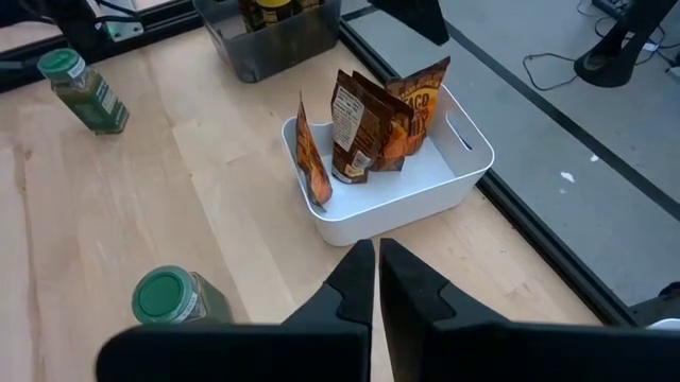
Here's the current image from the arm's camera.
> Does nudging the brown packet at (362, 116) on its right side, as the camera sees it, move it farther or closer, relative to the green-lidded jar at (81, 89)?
closer
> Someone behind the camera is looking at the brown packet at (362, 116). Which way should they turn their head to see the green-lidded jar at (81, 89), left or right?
left
